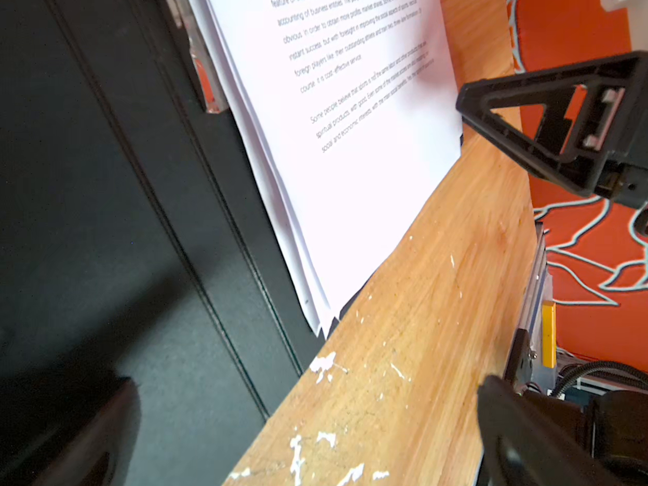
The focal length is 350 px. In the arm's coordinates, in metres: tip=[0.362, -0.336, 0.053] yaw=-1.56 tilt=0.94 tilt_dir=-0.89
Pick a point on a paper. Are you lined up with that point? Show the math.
Paper: at (322, 21)
Spot straight below the gripper: (222, 359)
Gap right in the image ≈ 0.047 m
Gap up in the image ≈ 0.128 m
Image right, in the arm's axes = (cos(yaw), sin(yaw)) = (cos(-1.56), sin(-1.56)) = (0.011, -1.000)
Image up, in the arm's axes = (-sin(yaw), cos(yaw)) = (1.000, 0.011)
Move = gap right × image right + gap up × image up = 0.047 × (0.011, -1.000) + 0.128 × (1.000, 0.011) = (0.129, -0.046) m
Target = tip + move = (0.362, -0.336) + (0.129, -0.046) = (0.491, -0.382) m
Length of the move = √(0.129² + (-0.046)²) = 0.137 m
Lined up (within 0.02 m)? 0.137 ≥ 0.02, so no
